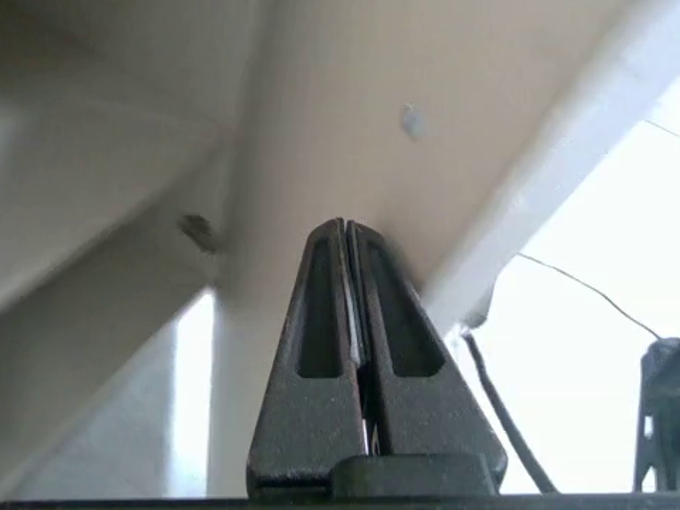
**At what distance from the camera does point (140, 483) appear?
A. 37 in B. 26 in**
B. 26 in

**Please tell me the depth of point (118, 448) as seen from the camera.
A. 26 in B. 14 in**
A. 26 in

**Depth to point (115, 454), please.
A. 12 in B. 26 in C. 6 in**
B. 26 in

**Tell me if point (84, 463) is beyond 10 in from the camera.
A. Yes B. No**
A. Yes

